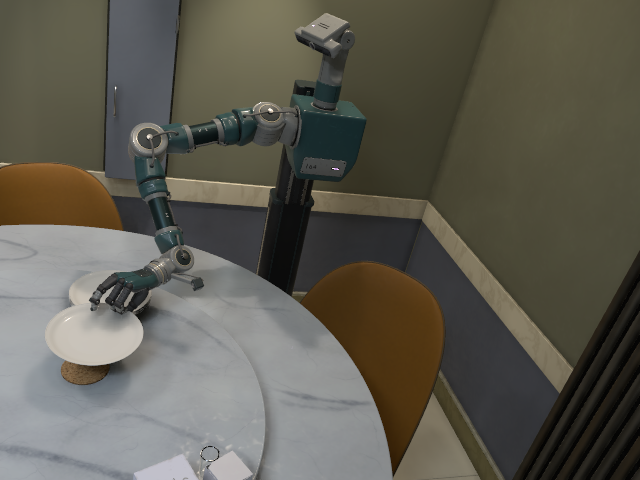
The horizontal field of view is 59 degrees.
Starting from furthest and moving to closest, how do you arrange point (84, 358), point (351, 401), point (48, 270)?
point (48, 270), point (351, 401), point (84, 358)

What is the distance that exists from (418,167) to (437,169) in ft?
0.33

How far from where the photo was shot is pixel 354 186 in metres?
2.66

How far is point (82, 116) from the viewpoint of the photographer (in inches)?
86.80

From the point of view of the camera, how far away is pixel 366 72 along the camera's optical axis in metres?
2.39

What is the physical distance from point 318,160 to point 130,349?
77.2 cm

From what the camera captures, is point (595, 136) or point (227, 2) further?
point (227, 2)

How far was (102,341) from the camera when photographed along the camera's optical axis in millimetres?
1237

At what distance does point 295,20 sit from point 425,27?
0.55 meters

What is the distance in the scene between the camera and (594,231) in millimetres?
1773

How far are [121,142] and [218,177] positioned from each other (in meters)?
0.44

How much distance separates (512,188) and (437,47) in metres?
0.70

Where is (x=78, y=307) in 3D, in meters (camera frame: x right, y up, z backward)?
(-0.548, -0.153, -1.288)

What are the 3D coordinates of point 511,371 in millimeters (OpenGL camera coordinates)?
(711, -488, -2111)

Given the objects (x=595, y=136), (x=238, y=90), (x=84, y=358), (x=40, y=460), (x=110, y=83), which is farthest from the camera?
(x=238, y=90)

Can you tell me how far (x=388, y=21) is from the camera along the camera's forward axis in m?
2.30

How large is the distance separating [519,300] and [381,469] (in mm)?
1095

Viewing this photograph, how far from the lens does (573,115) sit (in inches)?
74.36

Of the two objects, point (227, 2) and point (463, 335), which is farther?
point (463, 335)

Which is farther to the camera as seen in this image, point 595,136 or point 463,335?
point 463,335

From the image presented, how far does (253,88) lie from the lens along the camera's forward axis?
2.31m

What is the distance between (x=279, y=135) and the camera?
5.394ft

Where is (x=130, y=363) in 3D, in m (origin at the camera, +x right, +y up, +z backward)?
(-0.434, -0.283, -1.302)
